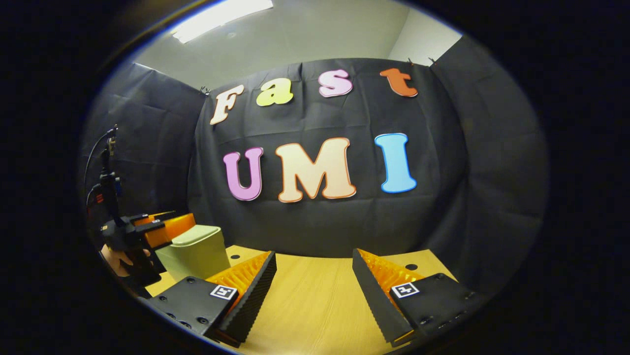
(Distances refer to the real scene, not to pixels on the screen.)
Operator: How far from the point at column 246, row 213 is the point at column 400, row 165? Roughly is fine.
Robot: 82 centimetres
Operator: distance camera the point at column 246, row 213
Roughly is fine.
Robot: 78 centimetres
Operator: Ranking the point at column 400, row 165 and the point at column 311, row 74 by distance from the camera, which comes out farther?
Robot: The point at column 311, row 74
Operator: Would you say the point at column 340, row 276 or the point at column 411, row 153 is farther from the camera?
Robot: The point at column 411, row 153
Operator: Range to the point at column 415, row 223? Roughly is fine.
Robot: 59 centimetres
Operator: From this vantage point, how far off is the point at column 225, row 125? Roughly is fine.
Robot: 85 centimetres
